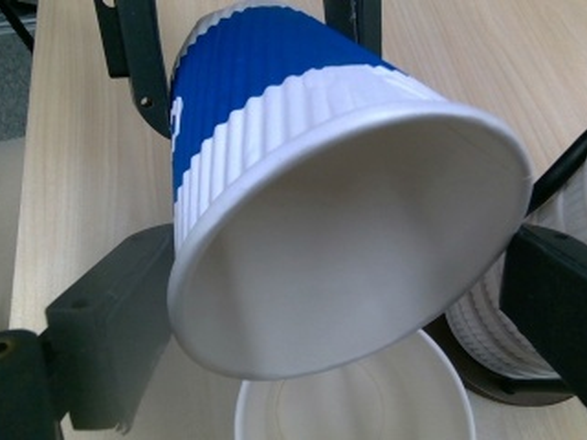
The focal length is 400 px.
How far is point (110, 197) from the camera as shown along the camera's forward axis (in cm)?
26.1

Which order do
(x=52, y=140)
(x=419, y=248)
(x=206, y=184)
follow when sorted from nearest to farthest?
(x=206, y=184), (x=419, y=248), (x=52, y=140)

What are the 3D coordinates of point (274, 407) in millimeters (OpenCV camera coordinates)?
(-10, 101, 214)

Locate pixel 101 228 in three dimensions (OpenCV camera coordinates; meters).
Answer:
(-0.120, 0.005, 0.252)

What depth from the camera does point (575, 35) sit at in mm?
322

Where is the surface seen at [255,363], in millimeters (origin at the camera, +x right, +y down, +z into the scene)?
(-10, 39, 108)

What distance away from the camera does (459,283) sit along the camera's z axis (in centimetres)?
9.6

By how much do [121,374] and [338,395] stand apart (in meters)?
0.174

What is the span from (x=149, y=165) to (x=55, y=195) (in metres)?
0.061

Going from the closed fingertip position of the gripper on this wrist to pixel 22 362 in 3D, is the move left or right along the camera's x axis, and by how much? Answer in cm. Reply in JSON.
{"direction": "left", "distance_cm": 4.9}

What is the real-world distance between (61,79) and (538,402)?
376 mm

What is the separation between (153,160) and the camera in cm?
27.2

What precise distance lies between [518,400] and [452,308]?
59 mm

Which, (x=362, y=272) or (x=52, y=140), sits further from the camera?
(x=52, y=140)

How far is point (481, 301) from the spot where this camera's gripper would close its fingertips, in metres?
0.108

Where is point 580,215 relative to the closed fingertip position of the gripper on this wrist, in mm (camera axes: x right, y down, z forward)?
(76, -8, 7)

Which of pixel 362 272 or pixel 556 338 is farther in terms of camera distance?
pixel 362 272

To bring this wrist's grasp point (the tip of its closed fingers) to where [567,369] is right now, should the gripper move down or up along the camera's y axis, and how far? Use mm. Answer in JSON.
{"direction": "down", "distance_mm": 21}

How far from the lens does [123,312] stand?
2.59 inches

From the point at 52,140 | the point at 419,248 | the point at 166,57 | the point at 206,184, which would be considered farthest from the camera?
the point at 166,57

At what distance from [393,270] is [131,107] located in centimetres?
25.3

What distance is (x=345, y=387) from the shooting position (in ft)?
0.714

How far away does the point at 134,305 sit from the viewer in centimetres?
6.9

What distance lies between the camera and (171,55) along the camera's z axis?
1.020 ft

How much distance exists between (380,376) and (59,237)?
209mm

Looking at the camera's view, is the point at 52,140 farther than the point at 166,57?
No

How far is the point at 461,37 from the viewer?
32.1 cm
